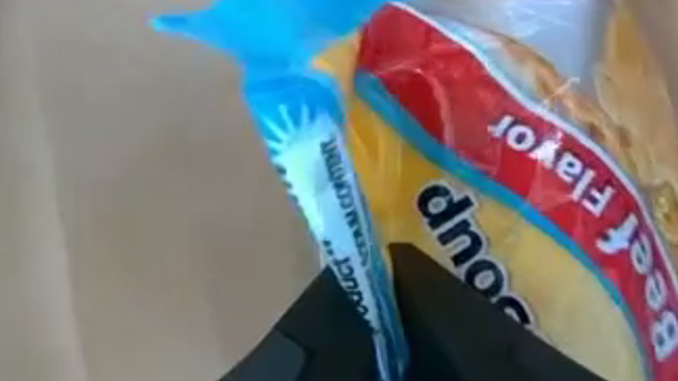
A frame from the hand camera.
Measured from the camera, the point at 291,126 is 3.1 in away.
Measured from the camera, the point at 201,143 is 5.5 in away.
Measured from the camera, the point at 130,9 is 5.3 in away.
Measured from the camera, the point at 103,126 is 5.2 in away.
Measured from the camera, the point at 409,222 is 4.3 in away.
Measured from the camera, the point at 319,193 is 3.1 in away.
